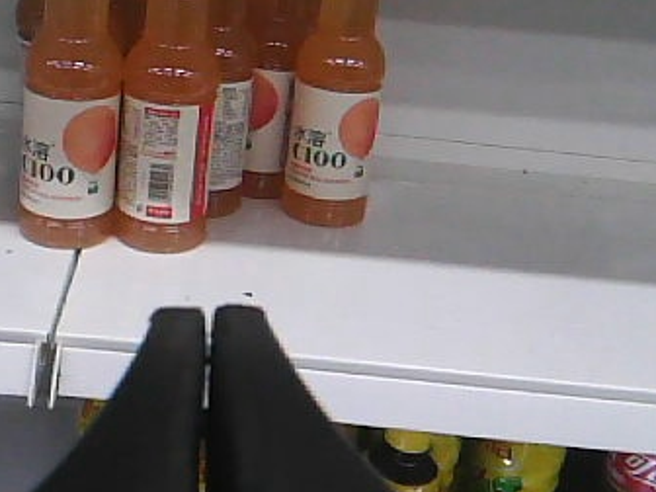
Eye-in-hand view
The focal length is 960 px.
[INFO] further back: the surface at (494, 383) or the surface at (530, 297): surface at (530, 297)
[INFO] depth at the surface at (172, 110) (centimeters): 59.9
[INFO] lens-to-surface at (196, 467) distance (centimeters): 8.6
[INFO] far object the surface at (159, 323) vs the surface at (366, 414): surface at (366, 414)
